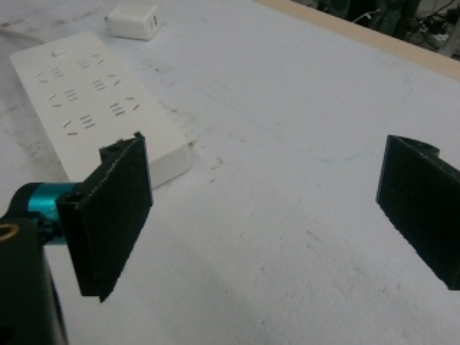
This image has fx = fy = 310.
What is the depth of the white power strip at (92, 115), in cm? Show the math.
Real size: about 8.5 cm
Edge pixels: (50, 137), (145, 90)
Size in pixels = sqrt((145 - 50)^2 + (137 - 90)^2) = 106 px
Distance from the camera = focal length * real size / size in pixels = 310 * 8.5 / 106 = 24.9 cm
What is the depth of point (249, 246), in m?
0.213
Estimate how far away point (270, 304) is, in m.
0.190
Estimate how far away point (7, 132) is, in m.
0.282
